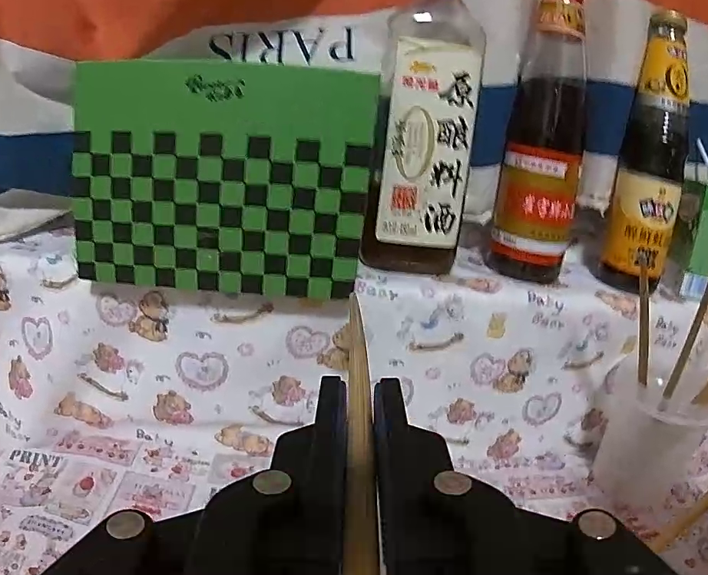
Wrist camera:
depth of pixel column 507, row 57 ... 12.3 in.
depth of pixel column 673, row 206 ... 12.6 in.
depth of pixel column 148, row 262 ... 10.2 in.
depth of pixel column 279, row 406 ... 13.0 in.
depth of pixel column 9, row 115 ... 10.1 in.
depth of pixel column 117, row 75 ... 8.5 in.
